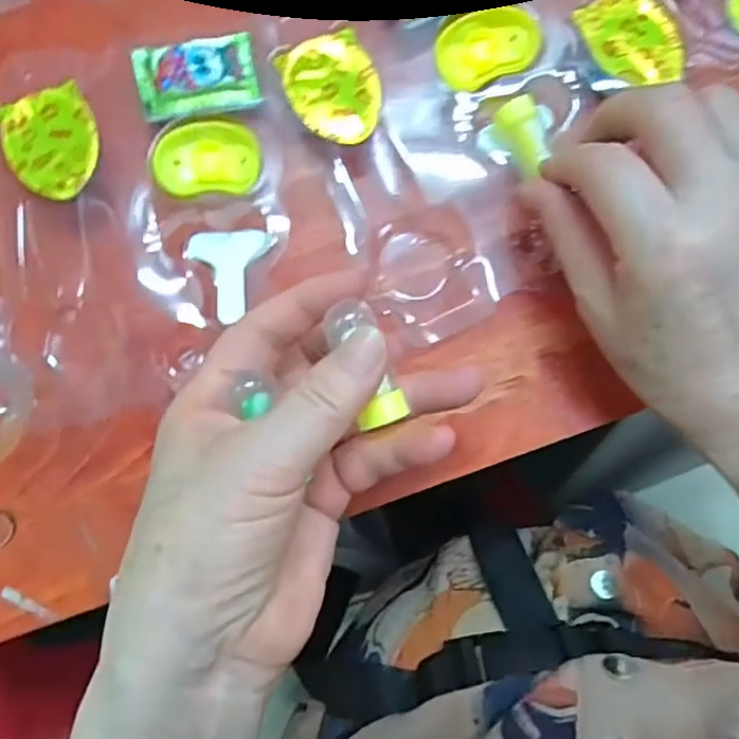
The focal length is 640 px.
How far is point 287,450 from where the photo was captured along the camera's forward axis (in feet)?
0.631

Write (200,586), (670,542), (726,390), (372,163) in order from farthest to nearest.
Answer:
(670,542) → (372,163) → (726,390) → (200,586)

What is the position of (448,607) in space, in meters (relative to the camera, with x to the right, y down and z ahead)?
(0.039, 0.118, 0.316)

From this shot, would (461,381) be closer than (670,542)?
Yes

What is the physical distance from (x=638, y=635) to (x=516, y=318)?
15.7 cm

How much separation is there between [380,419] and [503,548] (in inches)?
5.93

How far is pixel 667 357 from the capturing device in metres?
0.225

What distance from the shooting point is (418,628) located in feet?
1.031

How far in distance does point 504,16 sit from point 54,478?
0.959 ft

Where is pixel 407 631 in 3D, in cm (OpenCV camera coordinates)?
(1.9, 13.1, 31.9)

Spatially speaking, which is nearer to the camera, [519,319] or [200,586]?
[200,586]

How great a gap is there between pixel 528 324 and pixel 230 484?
0.163 metres

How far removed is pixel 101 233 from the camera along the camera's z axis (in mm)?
282

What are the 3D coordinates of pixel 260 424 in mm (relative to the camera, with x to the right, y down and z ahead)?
(-34, 17, 197)

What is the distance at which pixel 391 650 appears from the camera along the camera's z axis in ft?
1.041

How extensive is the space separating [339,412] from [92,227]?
0.157m

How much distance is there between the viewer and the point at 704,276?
20.9 centimetres

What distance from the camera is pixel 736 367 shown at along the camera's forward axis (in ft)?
0.712

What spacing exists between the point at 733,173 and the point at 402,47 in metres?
0.164

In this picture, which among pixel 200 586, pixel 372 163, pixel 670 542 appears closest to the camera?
pixel 200 586

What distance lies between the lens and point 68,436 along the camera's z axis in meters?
0.290

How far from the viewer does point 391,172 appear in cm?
28.9

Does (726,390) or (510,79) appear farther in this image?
(510,79)
